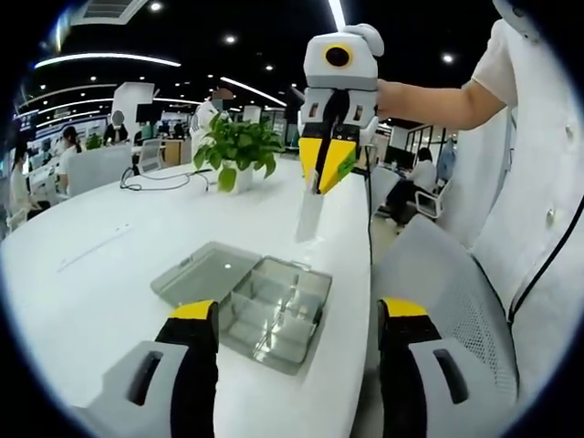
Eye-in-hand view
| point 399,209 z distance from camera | 250 centimetres |
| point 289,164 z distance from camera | 158 centimetres |
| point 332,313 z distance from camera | 27 centimetres |
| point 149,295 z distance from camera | 22 centimetres |
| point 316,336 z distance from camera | 22 centimetres |
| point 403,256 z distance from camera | 32 centimetres |
